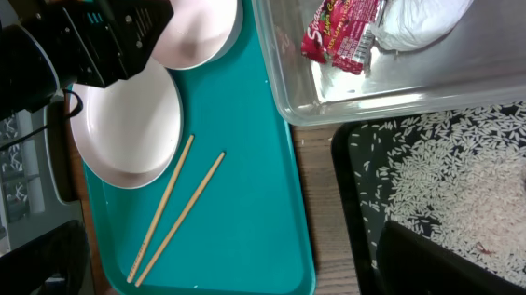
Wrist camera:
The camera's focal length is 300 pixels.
**Question:** Starting from the current fingertip position, how should the arm move in the gripper frame to reach the red wrapper (inches)?
**Answer:** right 3.7 inches, up 1.2 inches, forward 8.0 inches

**Question:** Which way should the end effector shift to line up with the white plate at (x=127, y=126), left or right?
**Answer:** left

**Question:** to reach the white tissue do the jaws go right?
**Answer:** yes

**Question:** Up-down offset from the TCP line to the white tissue, per the wrist camera (inches)?
**Answer:** up 2.2 inches

**Question:** Along the gripper's forward direction, how far do the fingertips have left to the white plate at (x=127, y=126) (inches)?
**Answer:** 11.8 inches

